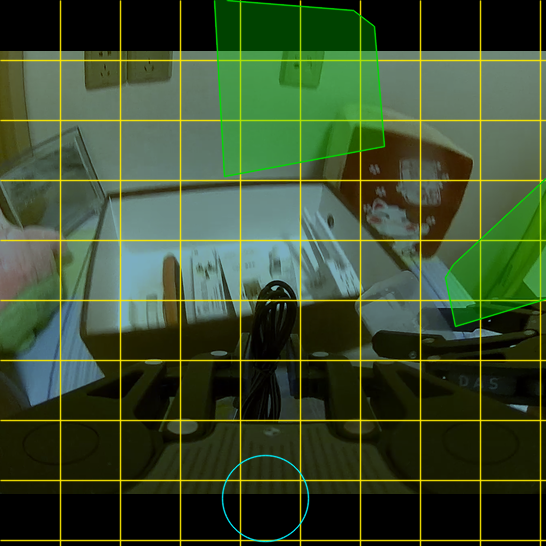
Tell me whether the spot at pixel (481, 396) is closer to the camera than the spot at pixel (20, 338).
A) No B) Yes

B) Yes

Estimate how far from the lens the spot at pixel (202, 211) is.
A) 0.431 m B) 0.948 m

A) 0.431 m

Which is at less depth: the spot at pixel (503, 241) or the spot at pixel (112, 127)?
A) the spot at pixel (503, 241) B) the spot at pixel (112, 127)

B) the spot at pixel (112, 127)

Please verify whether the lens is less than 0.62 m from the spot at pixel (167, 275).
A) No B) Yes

B) Yes

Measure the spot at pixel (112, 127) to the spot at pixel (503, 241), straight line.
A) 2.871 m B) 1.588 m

B) 1.588 m

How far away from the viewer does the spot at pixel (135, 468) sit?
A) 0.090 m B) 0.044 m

B) 0.044 m

